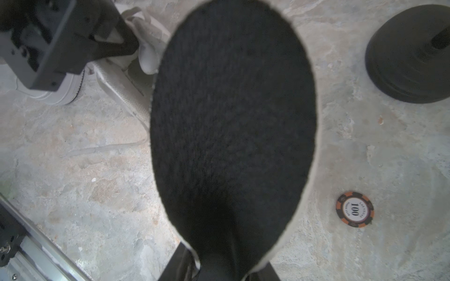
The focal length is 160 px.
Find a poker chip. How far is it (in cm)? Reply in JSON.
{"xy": [355, 212], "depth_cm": 19.8}
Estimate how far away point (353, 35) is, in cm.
22.5
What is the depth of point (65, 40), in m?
0.100
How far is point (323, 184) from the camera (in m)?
0.210
